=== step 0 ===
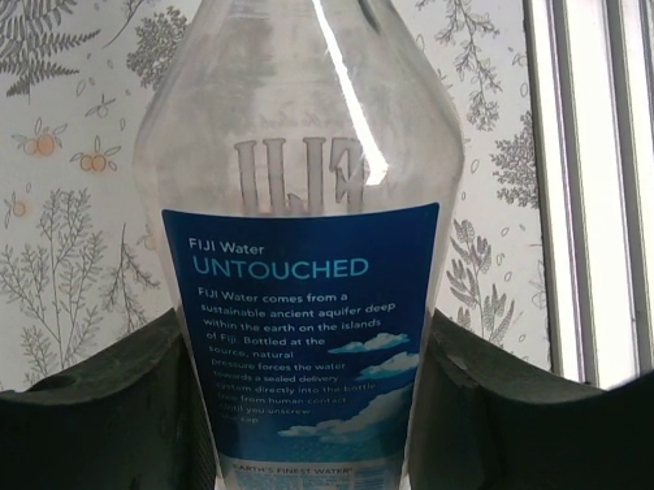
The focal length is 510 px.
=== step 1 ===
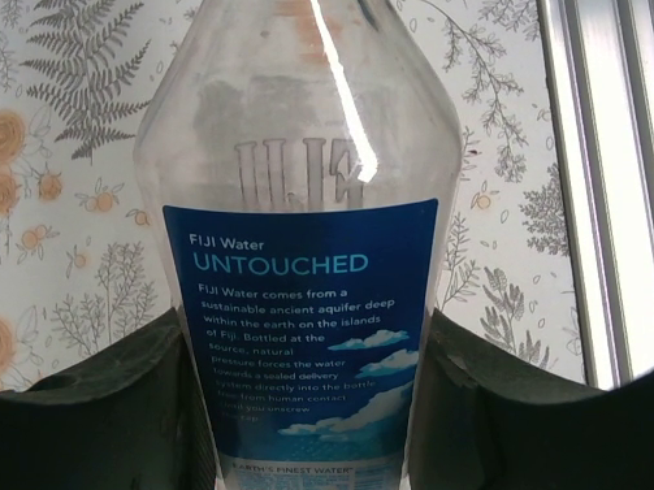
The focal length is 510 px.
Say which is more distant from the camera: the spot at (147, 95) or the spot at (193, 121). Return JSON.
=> {"estimate": "spot at (147, 95)"}
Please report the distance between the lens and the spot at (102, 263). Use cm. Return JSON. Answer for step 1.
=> {"estimate_cm": 33.4}
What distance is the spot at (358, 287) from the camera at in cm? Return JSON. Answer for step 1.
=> {"estimate_cm": 8.0}
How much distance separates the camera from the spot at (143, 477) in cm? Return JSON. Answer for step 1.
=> {"estimate_cm": 7.0}
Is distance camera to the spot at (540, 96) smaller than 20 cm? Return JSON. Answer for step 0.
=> {"estimate": false}
